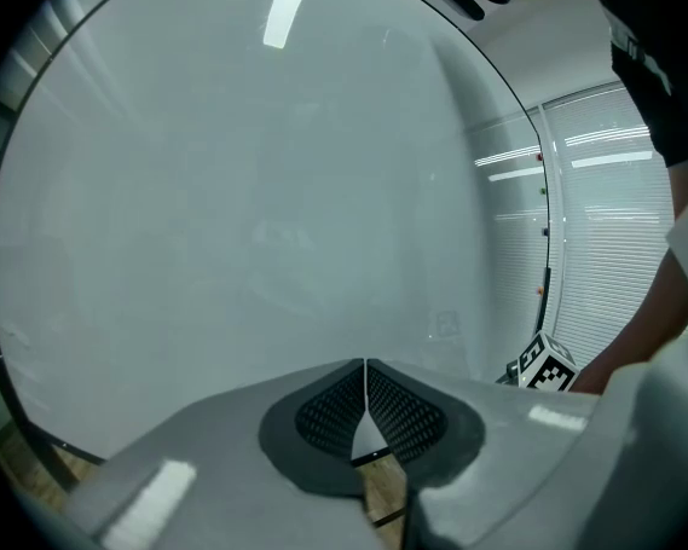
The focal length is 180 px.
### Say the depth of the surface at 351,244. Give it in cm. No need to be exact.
21 cm.

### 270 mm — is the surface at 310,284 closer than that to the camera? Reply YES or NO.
YES

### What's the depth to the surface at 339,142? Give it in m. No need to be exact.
Estimated at 0.20 m.

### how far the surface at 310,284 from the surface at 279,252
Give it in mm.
Around 48 mm, point to point.

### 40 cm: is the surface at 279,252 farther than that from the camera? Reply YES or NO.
NO

